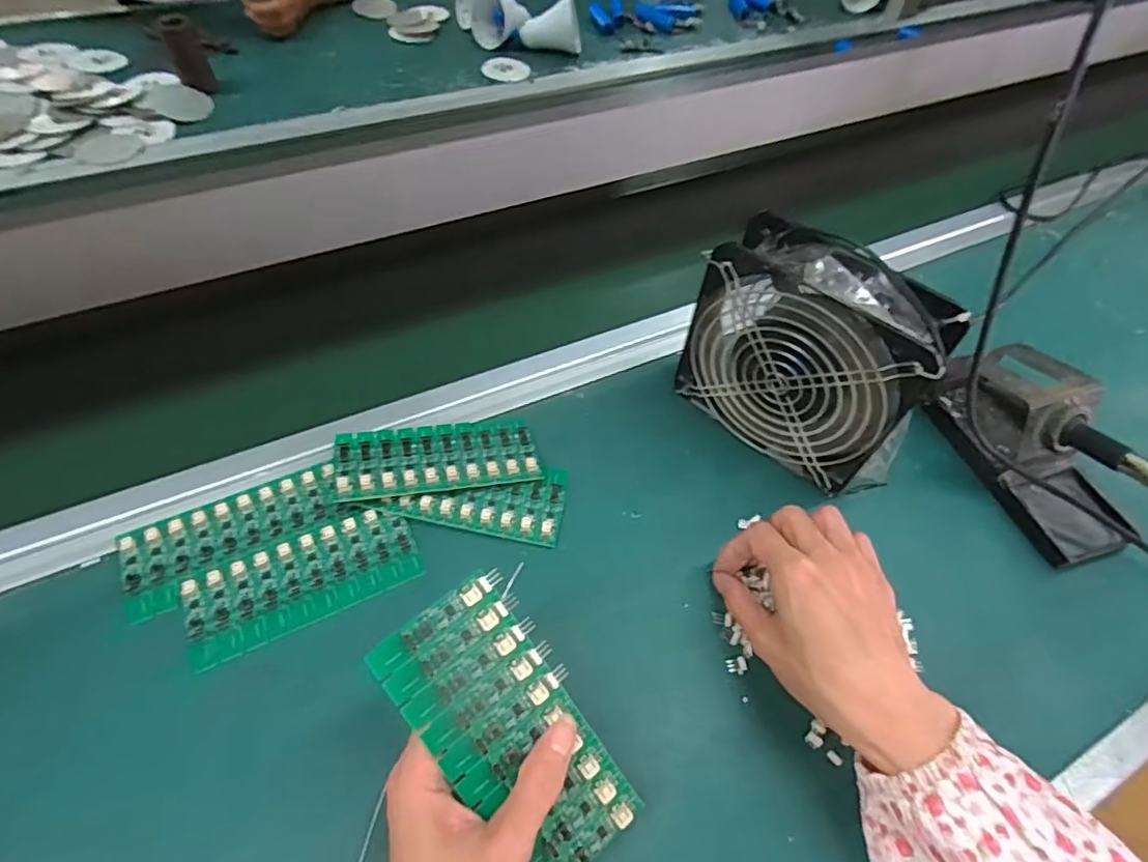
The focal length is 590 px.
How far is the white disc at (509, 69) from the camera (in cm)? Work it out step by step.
Endpoints: (481, 66), (531, 73)
Real span ≈ 6.9 cm
Apparent span = sqrt((531 - 481)^2 + (73 - 66)^2) = 50 px
Distance = focal length * real span / apparent span = 590 * 6.9 / 50 = 81.4 cm
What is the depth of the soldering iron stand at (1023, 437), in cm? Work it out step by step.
Endpoints: (959, 356), (1119, 551)
Real span ≈ 18.2 cm
Apparent span = sqrt((1119 - 959)^2 + (551 - 356)^2) = 252 px
Distance = focal length * real span / apparent span = 590 * 18.2 / 252 = 42.6 cm
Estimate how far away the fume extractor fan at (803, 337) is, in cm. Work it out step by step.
Endpoints: (708, 256), (937, 387)
Real span ≈ 18.0 cm
Apparent span = sqrt((937 - 708)^2 + (387 - 256)^2) = 264 px
Distance = focal length * real span / apparent span = 590 * 18.0 / 264 = 40.2 cm
